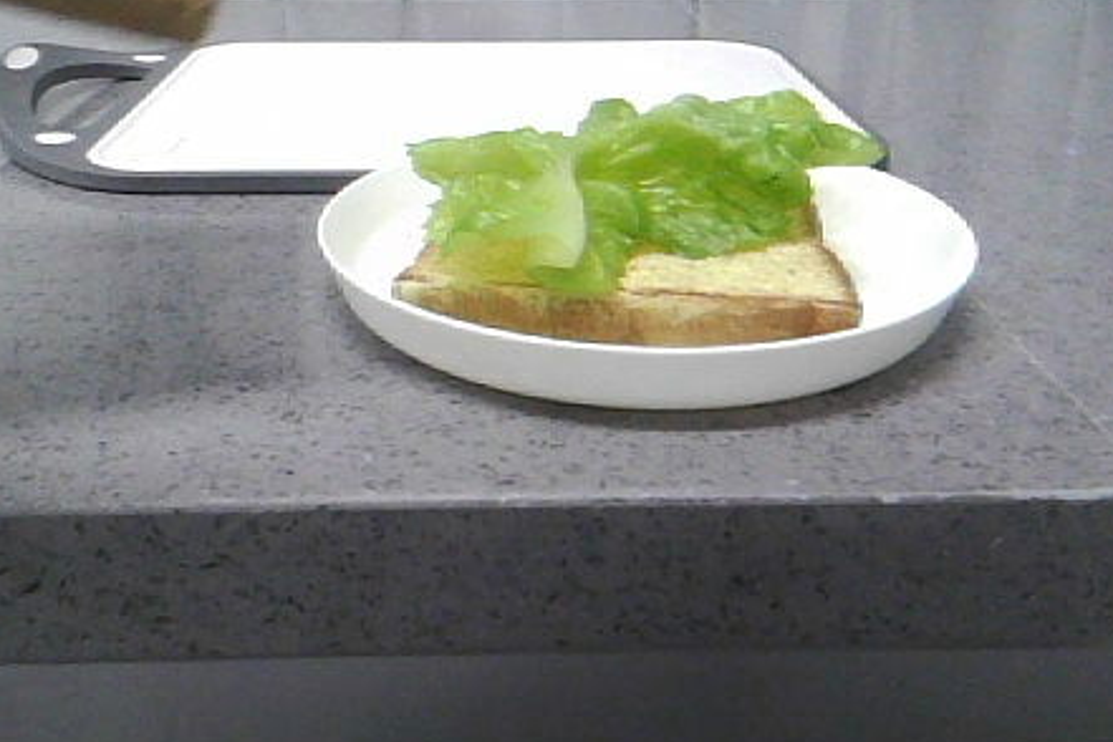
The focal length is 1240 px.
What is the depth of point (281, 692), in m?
0.302
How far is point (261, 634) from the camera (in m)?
0.272
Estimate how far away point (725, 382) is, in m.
0.279
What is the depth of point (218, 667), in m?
0.299
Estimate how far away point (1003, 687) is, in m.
0.309
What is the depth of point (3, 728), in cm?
30.3
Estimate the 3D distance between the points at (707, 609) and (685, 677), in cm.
4.0
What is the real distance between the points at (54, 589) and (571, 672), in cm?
12.2
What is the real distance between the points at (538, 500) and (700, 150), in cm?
12.3
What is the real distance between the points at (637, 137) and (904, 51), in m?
0.597
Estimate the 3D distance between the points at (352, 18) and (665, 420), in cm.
62.6
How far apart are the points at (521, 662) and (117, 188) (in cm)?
24.4
